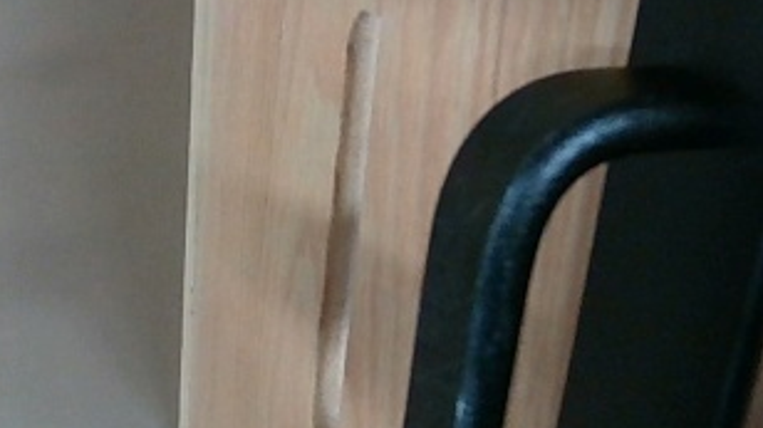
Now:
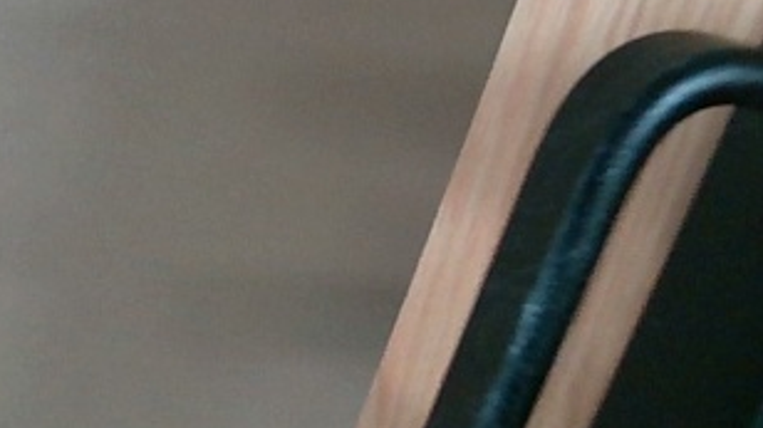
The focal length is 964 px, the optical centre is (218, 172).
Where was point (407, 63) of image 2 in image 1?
out of view
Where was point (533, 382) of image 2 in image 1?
moved
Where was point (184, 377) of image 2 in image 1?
out of view
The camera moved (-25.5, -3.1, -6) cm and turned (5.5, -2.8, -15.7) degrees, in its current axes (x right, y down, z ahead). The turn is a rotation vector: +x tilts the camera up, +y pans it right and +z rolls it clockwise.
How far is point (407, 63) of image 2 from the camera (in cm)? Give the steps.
Same point in image 1: out of view, so can't triangulate
Depth by eye: about 38.1 cm
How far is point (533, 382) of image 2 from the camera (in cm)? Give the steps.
Same point in image 1: it moved, so can't triangulate
Depth by eye: about 11.8 cm
